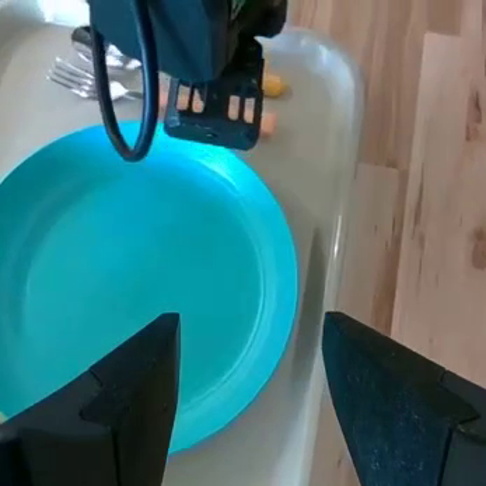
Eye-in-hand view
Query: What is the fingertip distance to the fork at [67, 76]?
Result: 38.1 cm
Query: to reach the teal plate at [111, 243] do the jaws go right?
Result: Nope
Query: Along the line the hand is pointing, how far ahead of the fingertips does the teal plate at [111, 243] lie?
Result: 25.0 cm
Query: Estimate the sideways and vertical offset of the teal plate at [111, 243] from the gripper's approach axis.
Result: 9.5 cm left; 5.9 cm down
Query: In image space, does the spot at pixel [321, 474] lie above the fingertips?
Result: Nope
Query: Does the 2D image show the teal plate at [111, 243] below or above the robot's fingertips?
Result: Above
